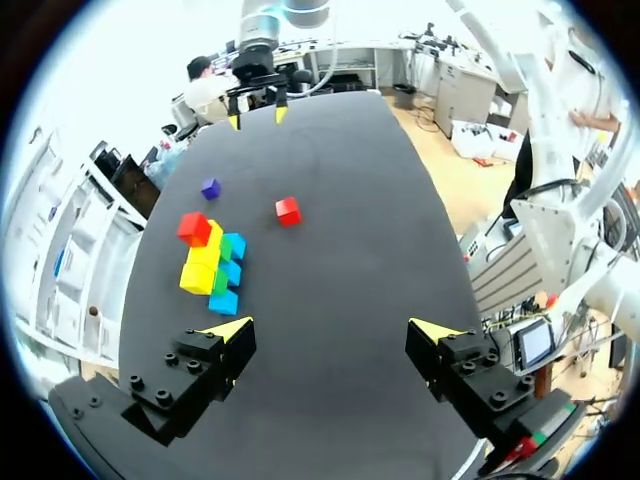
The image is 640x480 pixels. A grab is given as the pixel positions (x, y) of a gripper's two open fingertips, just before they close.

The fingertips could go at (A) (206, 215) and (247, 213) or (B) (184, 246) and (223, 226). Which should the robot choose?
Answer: B

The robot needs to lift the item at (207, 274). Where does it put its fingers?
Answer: [[182, 270], [220, 219]]

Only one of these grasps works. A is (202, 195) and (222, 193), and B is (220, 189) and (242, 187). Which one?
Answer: A

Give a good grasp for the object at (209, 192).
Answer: [[202, 195], [224, 191]]

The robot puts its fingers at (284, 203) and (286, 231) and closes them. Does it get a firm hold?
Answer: Yes

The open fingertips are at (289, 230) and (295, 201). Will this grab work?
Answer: Yes

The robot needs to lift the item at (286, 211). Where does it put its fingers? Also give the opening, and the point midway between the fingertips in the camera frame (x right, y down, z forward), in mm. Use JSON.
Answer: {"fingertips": [[274, 220], [305, 209]], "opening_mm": 53, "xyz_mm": [-64, -49, 336]}

